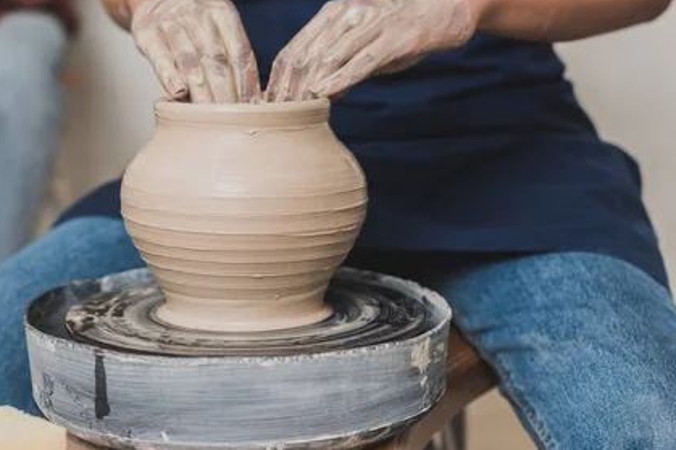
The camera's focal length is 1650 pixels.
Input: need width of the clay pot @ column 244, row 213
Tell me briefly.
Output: roughly 0.7 ft
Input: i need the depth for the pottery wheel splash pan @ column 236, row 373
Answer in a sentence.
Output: It's about 4.3 ft away.
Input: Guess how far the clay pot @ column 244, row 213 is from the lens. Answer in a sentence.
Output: That's 4.6 ft.
